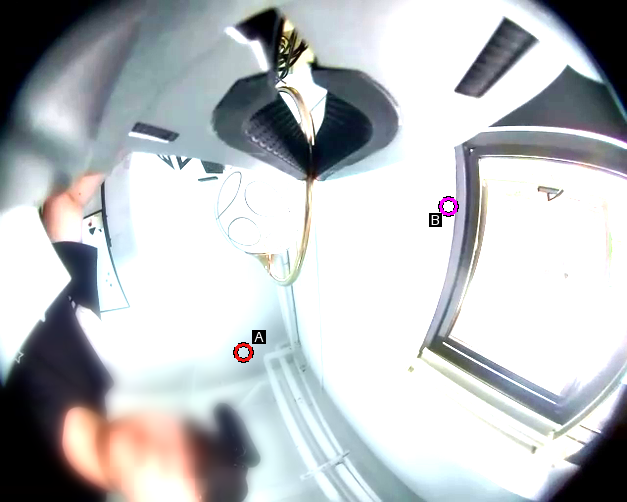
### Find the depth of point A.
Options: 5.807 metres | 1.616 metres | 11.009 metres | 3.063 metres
1.616 metres

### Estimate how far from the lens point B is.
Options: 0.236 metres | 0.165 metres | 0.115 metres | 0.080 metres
0.236 metres

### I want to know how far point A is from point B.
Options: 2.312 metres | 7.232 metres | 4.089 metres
2.312 metres

